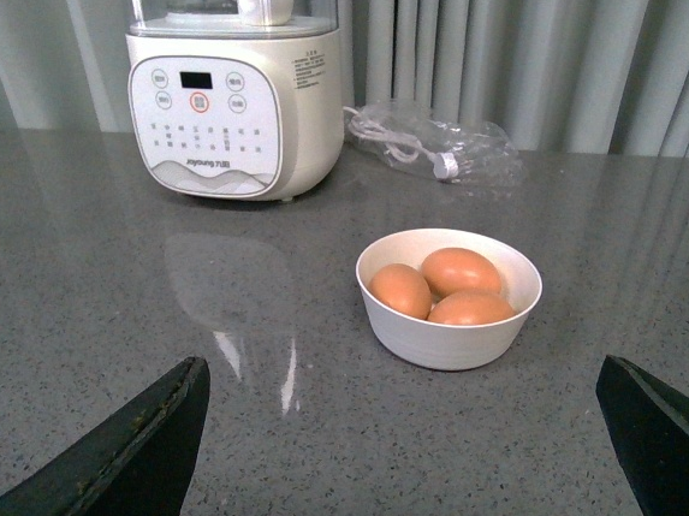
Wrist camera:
Operator: Find the depth of point (x=548, y=242).
[1] 10.1 inches [2] 17.6 inches
Robot: [2]
Operator: depth from camera for point (x=392, y=324)
[1] 22.0 inches [2] 84.9 inches [3] 43.2 inches [4] 11.2 inches
Robot: [4]
Operator: Estimate the camera's range to point (x=643, y=225).
[1] 35.3 inches [2] 10.0 inches [3] 18.8 inches
Robot: [3]
Operator: Could you tell me how far apart point (x=548, y=242) and point (x=545, y=273) really are?
[1] 2.4 inches [2] 3.8 inches
Robot: [1]
Operator: Find the distance between point (x=79, y=497) and the camera.
[1] 1.3 inches [2] 0.7 inches [3] 2.4 inches [4] 0.4 inches
Robot: [3]
Operator: From the camera, how far is point (x=378, y=212)?
[1] 27.7 inches [2] 19.7 inches
Robot: [2]
Operator: Is point (x=374, y=227) nearer to the camera than point (x=545, y=273), or the other way round?
[1] point (x=374, y=227) [2] point (x=545, y=273)
Robot: [2]
